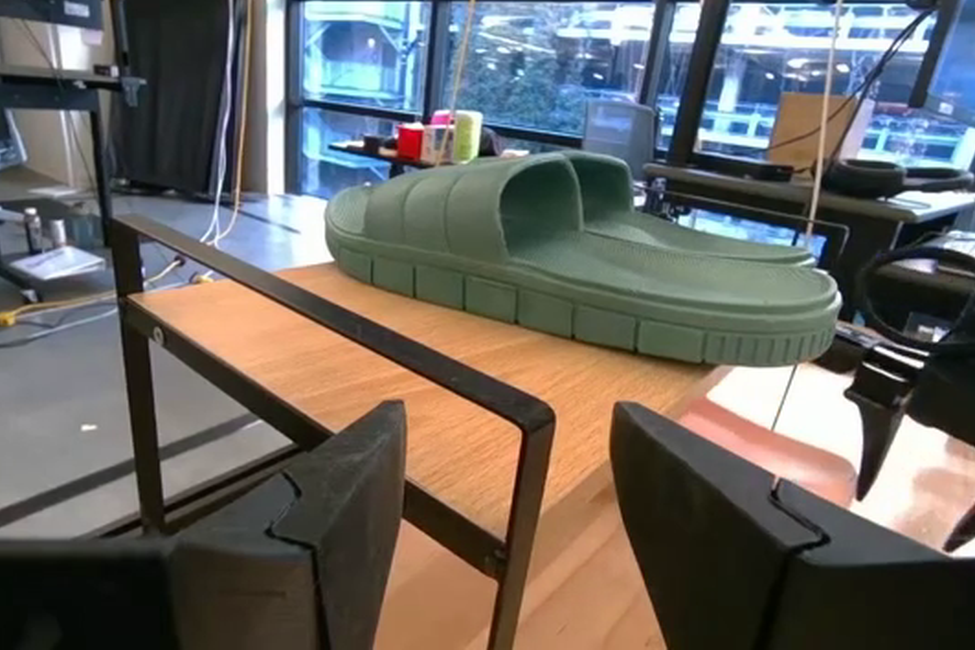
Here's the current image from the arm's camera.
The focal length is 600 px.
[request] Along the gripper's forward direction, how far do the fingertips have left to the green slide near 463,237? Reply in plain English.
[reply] In the pointing direction, the distance still to close between the jaws and the green slide near 463,237 is 5.2 in.
